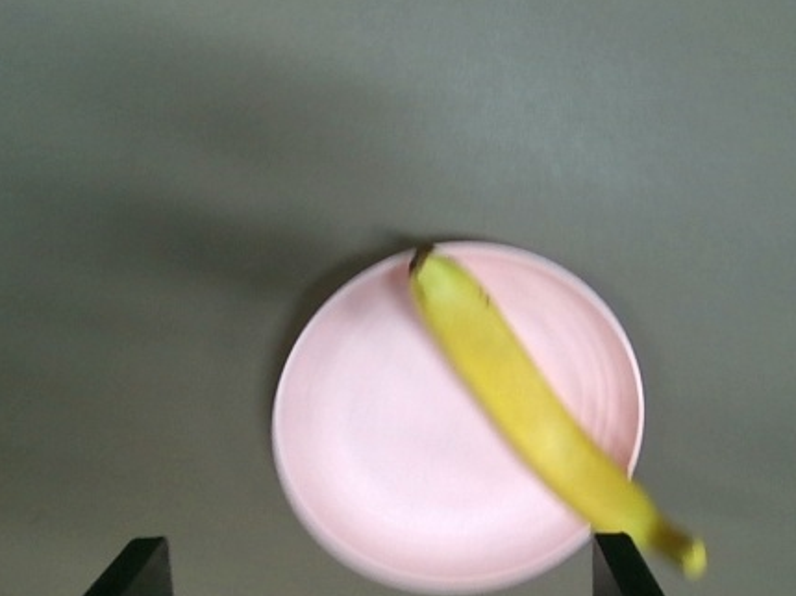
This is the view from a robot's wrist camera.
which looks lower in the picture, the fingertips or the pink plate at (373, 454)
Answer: the fingertips
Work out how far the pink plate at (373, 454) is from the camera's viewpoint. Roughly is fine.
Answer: approx. 40 cm
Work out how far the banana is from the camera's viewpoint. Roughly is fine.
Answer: approx. 37 cm
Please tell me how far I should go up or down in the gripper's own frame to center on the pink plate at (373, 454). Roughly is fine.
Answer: 6 cm down
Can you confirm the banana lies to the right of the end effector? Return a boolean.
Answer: true
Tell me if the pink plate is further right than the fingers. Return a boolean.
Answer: false
